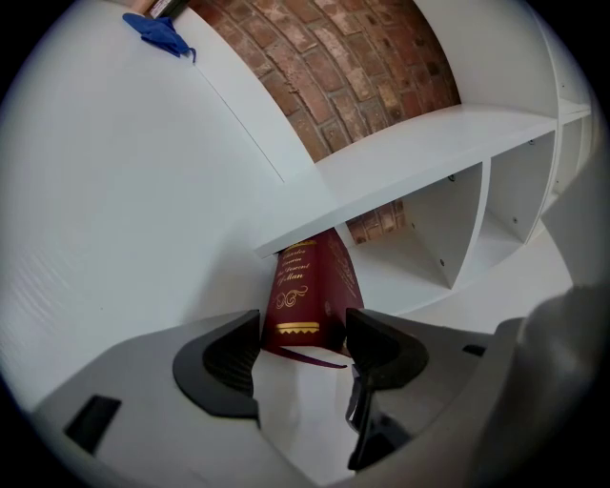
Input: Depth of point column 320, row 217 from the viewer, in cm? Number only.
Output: 10.9
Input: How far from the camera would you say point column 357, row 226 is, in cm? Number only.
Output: 45.3
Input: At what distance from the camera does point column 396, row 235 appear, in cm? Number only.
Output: 34.2
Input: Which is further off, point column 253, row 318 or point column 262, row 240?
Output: point column 262, row 240
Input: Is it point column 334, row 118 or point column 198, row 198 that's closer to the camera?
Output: point column 198, row 198
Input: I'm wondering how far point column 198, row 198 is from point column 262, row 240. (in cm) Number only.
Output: 6.9
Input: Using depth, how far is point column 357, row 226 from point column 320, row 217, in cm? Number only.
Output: 38.2
